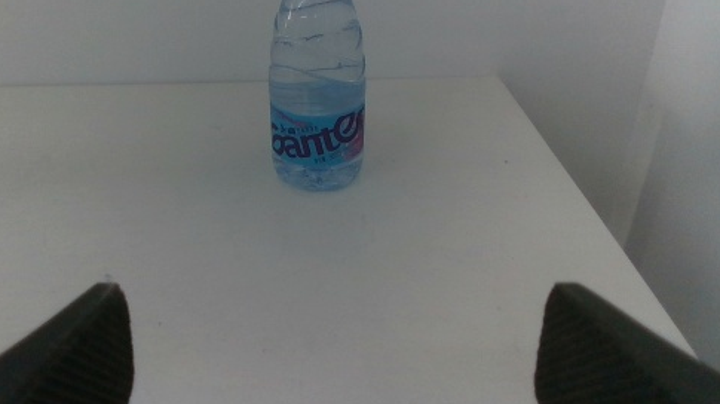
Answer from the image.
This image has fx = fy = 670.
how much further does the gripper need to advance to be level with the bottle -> roughly 31.0 cm
